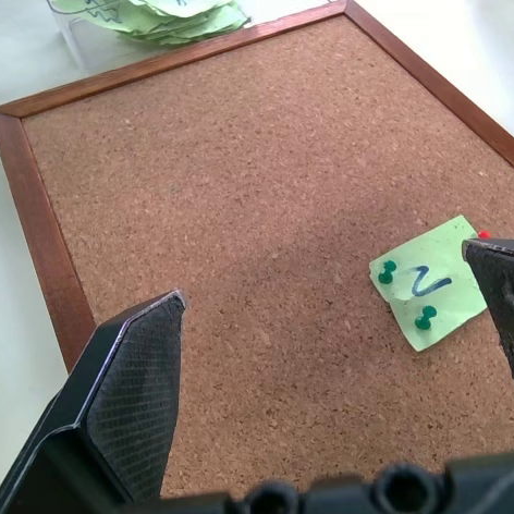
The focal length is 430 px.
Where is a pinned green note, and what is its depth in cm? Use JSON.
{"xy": [431, 274], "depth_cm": 22.7}
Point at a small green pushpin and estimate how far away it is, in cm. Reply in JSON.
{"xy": [428, 310], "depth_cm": 20.8}
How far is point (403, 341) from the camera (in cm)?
20.9
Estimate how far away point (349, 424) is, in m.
0.188
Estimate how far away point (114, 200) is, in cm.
24.4
